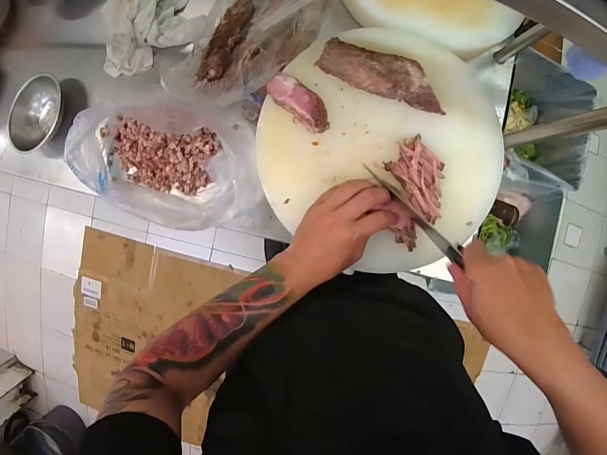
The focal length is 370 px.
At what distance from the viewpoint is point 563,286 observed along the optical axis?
1.44 meters

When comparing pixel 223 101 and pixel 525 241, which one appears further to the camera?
pixel 525 241

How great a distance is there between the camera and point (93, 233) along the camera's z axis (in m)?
1.42

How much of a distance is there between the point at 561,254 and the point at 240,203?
1550 mm

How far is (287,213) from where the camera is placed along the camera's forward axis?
1.694 feet

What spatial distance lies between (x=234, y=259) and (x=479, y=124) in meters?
1.11

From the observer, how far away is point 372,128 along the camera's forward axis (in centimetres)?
51.0

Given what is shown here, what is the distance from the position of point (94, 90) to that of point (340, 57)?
493 mm

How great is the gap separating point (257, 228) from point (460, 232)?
32.1 cm

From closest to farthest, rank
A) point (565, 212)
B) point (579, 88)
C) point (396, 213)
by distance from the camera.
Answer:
point (396, 213)
point (579, 88)
point (565, 212)

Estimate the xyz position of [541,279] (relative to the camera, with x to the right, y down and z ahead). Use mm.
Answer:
(234, 50, 311)

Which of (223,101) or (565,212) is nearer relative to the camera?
(223,101)

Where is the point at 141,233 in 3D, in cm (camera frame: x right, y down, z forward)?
(-66.7, 1.5, 142.3)

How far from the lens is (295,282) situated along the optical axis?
46.3cm

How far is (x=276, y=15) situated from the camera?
53.6 centimetres

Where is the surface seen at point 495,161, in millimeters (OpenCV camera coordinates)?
(281, -102, 494)

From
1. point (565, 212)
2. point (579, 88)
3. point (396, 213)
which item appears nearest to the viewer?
point (396, 213)

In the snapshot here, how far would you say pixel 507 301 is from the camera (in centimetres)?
29.6

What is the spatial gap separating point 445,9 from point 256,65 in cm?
33.8

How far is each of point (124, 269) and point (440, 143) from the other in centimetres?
136.8

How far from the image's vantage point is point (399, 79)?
0.46 m

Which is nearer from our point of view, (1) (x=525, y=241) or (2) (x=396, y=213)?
(2) (x=396, y=213)

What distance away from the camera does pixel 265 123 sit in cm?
51.2
